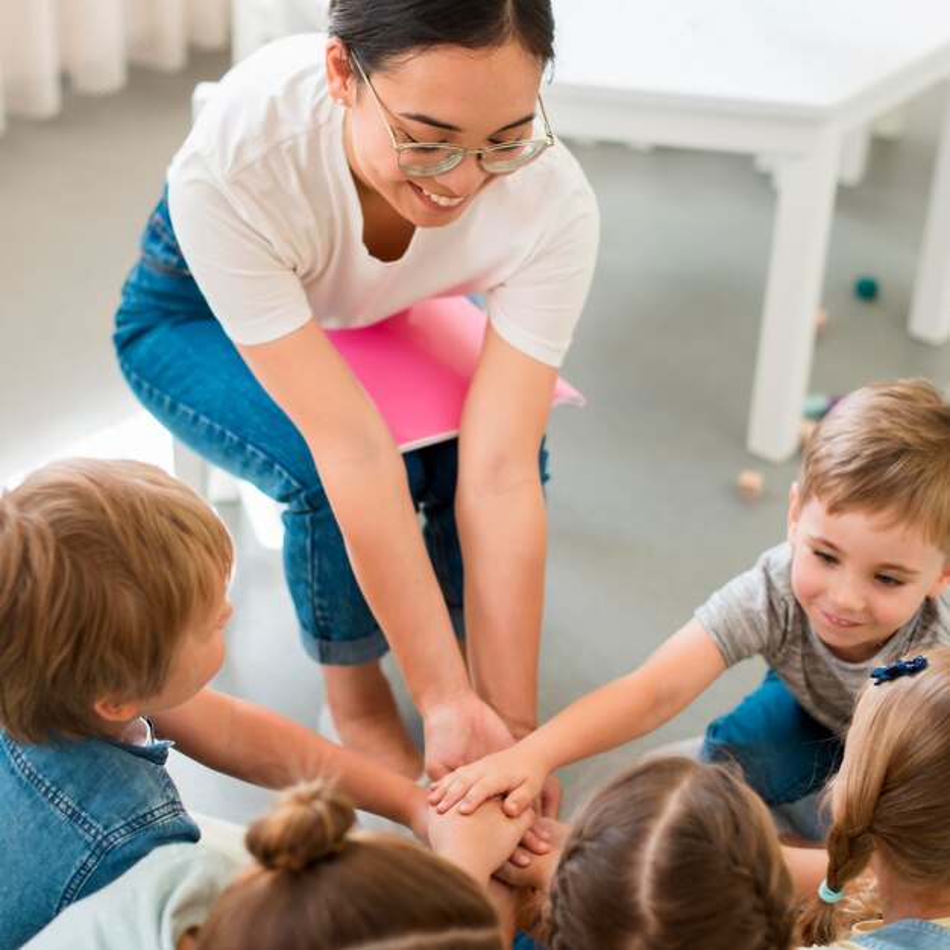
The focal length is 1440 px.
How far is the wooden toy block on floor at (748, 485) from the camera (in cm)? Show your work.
Edges: (750, 469), (750, 501)
Actual size ~ 4.2 cm
Apparent size = 501 - 469 = 32 px
Depth = focal length * actual size / apparent size = 1440 * 4.2 / 32 = 189.0 cm
